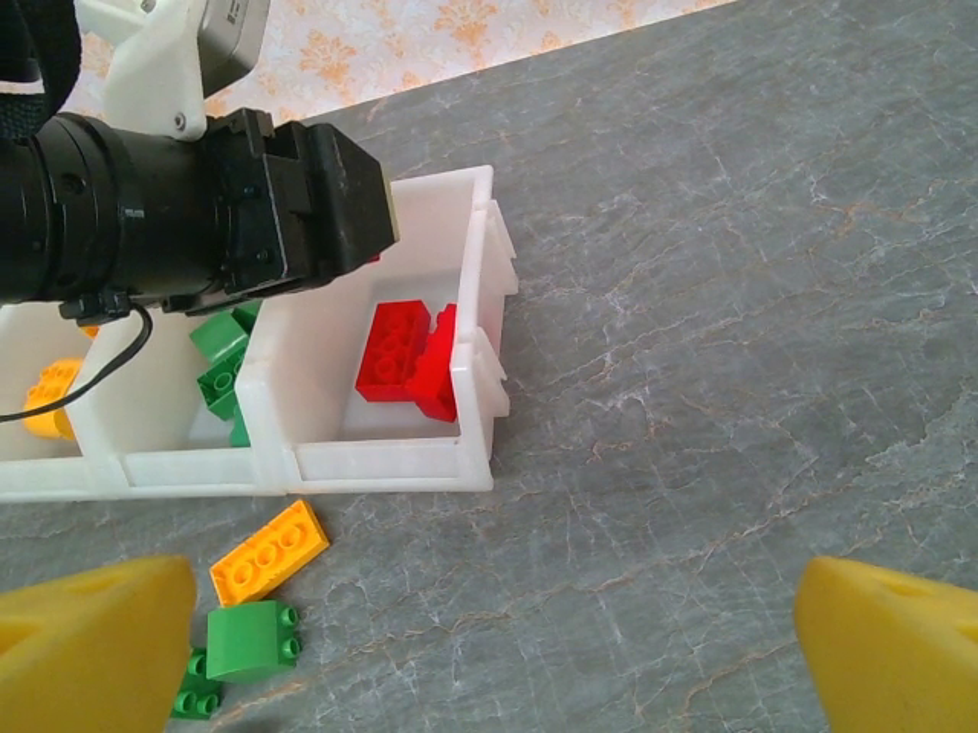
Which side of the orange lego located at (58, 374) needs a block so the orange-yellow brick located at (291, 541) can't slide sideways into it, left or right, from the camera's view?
Right
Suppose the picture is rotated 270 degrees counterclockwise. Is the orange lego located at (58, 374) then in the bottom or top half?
Top
